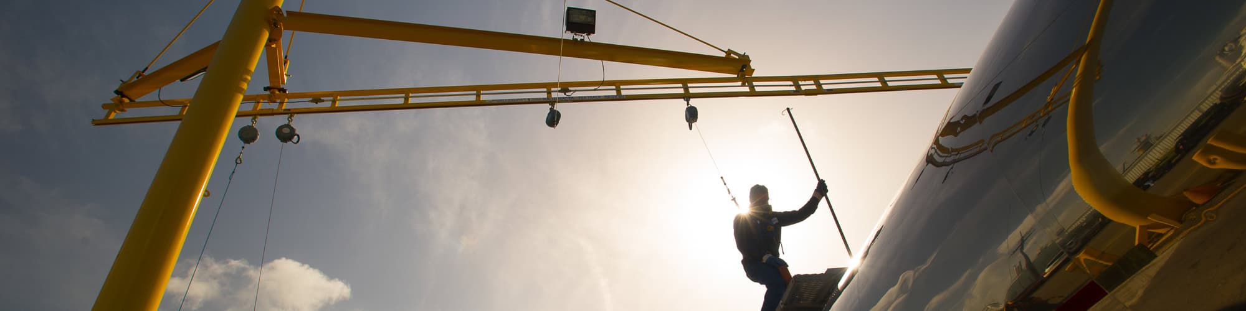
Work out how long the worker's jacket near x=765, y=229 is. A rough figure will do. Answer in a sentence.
It comes to about 63 cm.
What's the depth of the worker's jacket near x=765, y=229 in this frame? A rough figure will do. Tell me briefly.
441 cm.
